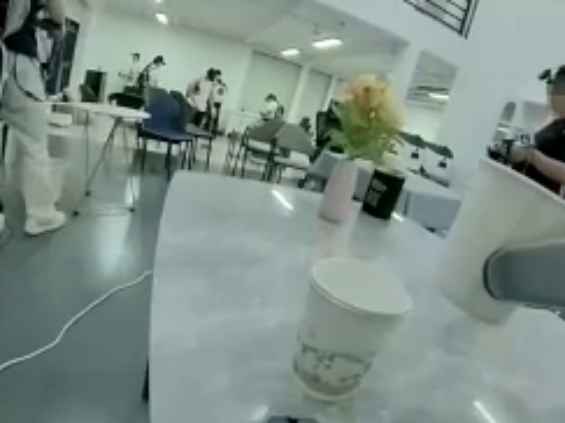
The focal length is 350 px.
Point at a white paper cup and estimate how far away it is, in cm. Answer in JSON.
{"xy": [349, 328], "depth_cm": 21.7}
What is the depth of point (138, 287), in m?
1.56
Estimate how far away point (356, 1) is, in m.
4.04
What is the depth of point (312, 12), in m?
4.34
